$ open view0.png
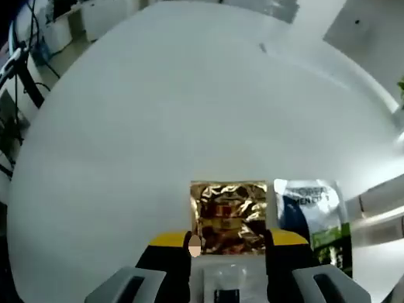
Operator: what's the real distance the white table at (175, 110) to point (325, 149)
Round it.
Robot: 22 centimeters.
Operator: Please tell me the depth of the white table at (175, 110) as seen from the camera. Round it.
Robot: 19 centimeters.
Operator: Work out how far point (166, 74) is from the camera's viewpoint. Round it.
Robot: 23 centimeters.
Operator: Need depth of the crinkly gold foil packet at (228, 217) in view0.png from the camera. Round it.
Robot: 12 centimeters.
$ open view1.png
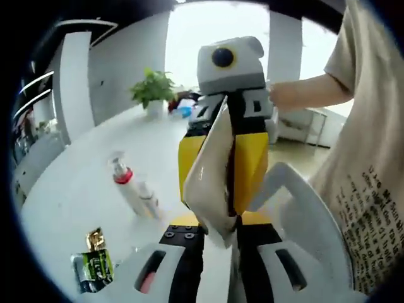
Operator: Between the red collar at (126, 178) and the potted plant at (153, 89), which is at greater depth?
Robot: The potted plant.
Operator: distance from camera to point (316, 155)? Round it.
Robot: 197 centimeters.
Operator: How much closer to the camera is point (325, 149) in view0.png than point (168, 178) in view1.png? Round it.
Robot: 19 centimeters.
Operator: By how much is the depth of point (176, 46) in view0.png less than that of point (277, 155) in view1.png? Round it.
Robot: 164 centimeters.
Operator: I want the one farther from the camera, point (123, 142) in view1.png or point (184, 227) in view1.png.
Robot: Point (123, 142) in view1.png.
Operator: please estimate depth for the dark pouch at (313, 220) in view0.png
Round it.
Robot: 14 centimeters.
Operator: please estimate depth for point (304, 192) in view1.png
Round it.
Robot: 18 centimeters.
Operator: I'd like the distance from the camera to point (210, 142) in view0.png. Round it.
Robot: 18 centimeters.
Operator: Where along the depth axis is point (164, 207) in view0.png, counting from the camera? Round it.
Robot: 14 centimeters.
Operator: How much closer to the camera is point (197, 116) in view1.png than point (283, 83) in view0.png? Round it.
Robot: 13 centimeters.
